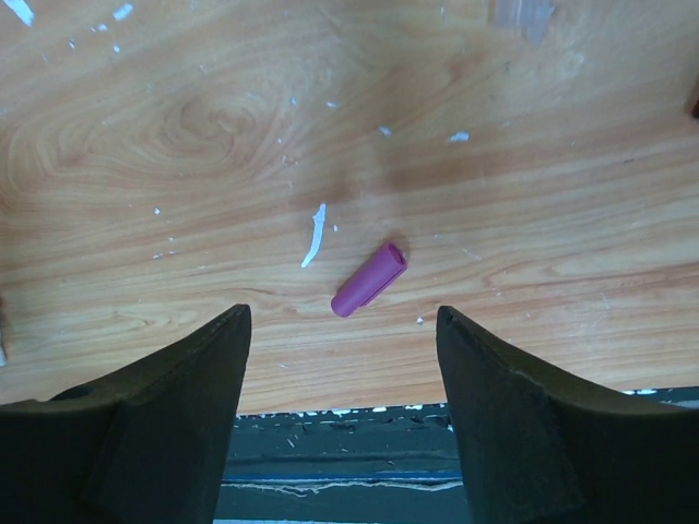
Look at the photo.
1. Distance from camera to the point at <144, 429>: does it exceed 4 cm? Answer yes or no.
Yes.
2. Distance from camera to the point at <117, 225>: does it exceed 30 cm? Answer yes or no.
No.
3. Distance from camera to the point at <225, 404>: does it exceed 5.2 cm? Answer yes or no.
Yes.
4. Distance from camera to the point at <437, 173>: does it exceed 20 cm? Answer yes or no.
No.
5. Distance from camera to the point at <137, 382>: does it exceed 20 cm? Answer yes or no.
No.
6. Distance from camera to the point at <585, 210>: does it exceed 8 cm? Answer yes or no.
Yes.
